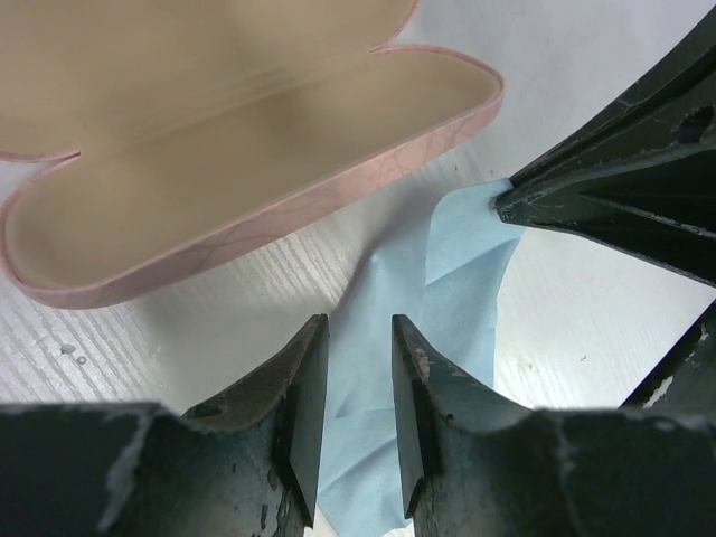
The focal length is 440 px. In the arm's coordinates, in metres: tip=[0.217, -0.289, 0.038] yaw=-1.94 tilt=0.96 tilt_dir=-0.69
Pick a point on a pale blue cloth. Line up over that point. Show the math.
Pale blue cloth: pixel (433, 271)
Going straight down, the gripper lands at: (330, 317)
Error right in the image ≈ 0.046 m
Error up in the image ≈ 0.019 m
Image right, in the arm's axes = (cos(yaw), sin(yaw)) = (cos(-1.94), sin(-1.94)) = (-0.361, -0.933)
Image up, in the arm's axes = (-sin(yaw), cos(yaw)) = (0.933, -0.361)
Move = error right × image right + error up × image up = 0.046 × (-0.361, -0.933) + 0.019 × (0.933, -0.361) = (0.001, -0.050) m
Target = tip + move = (0.217, -0.289) + (0.001, -0.050) = (0.218, -0.339) m
Distance to move = √(0.001² + (-0.050)²) = 0.050 m
Lined up already (within 0.02 m)? 0.050 ≥ 0.02, so no
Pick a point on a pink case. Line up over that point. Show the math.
Pink case: pixel (36, 241)
Going straight down, the gripper lands at: (330, 317)
Error right in the image ≈ -0.092 m
Error up in the image ≈ 0.027 m
Image right, in the arm's axes = (cos(yaw), sin(yaw)) = (cos(-1.94), sin(-1.94)) = (-0.361, -0.933)
Image up, in the arm's axes = (-sin(yaw), cos(yaw)) = (0.933, -0.361)
Move = error right × image right + error up × image up = -0.092 × (-0.361, -0.933) + 0.027 × (0.933, -0.361) = (0.058, 0.076) m
Target = tip + move = (0.217, -0.289) + (0.058, 0.076) = (0.275, -0.213) m
Distance to move = √(0.058² + 0.076²) = 0.096 m
Lined up already (within 0.02 m)? 0.096 ≥ 0.02, so no
